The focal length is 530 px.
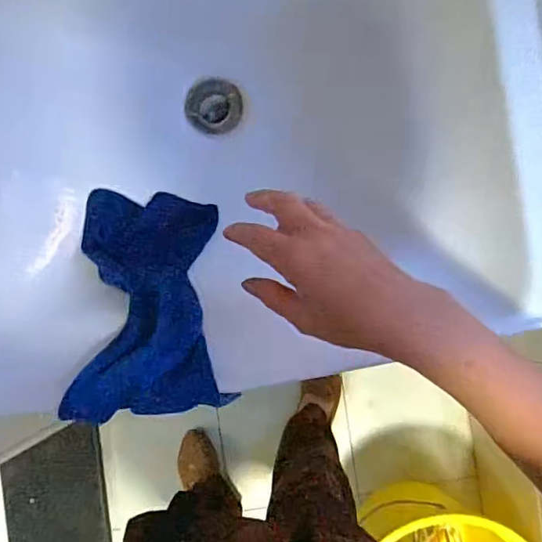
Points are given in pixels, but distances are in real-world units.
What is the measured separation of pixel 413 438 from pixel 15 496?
926mm

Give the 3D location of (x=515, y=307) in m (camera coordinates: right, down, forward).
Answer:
(0.194, 0.029, 0.415)

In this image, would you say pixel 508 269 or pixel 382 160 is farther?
pixel 382 160

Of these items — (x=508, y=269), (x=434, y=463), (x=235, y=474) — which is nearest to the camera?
(x=508, y=269)

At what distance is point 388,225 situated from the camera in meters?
0.47

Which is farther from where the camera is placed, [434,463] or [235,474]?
[235,474]

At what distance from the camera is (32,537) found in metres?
1.19

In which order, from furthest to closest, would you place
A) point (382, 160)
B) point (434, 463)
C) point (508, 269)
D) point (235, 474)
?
point (235, 474)
point (434, 463)
point (382, 160)
point (508, 269)

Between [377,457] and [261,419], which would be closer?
[377,457]

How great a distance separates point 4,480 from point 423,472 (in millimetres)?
961

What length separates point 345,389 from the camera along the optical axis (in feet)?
4.11

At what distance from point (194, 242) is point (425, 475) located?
940mm

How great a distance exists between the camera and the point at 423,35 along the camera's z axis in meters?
0.44

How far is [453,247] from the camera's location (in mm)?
436

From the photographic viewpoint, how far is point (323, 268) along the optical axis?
33.1cm

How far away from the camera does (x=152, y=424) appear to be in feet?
3.97

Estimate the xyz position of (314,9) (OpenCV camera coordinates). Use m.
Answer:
(0.039, -0.232, 0.476)

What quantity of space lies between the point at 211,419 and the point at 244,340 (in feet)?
2.60

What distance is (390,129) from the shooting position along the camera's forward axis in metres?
0.46

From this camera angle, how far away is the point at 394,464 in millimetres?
1218

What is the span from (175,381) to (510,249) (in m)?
0.28

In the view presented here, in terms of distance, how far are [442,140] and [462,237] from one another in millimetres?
82

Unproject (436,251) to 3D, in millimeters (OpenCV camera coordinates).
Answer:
(140, -16, 444)
